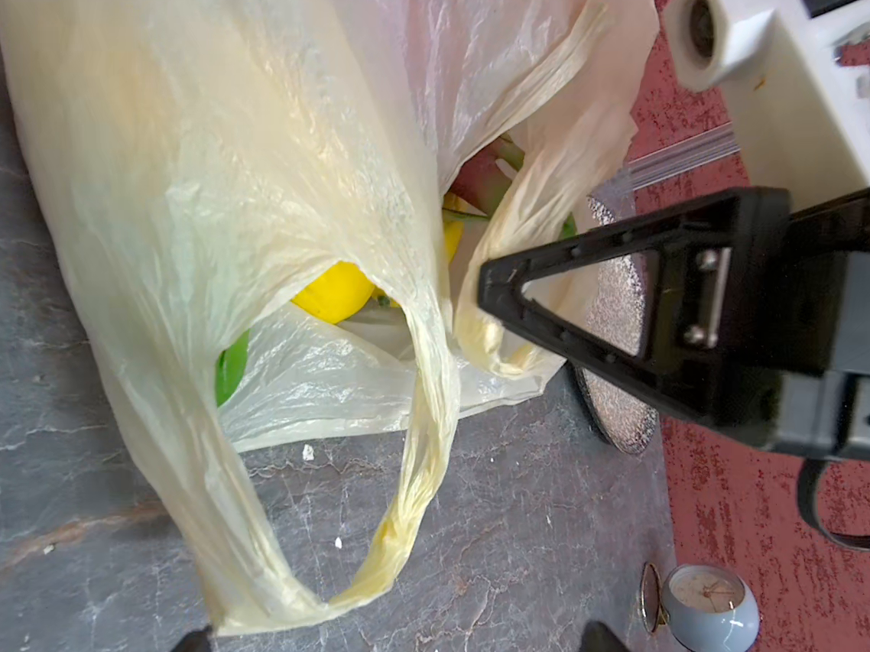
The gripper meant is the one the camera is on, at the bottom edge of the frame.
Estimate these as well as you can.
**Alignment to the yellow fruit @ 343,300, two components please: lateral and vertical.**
22 mm to the left, 10 mm up

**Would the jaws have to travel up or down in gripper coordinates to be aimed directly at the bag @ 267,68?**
up

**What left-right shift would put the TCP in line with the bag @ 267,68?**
36 mm to the left

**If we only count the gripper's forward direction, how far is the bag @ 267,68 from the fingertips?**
100 mm

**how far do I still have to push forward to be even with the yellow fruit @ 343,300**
143 mm

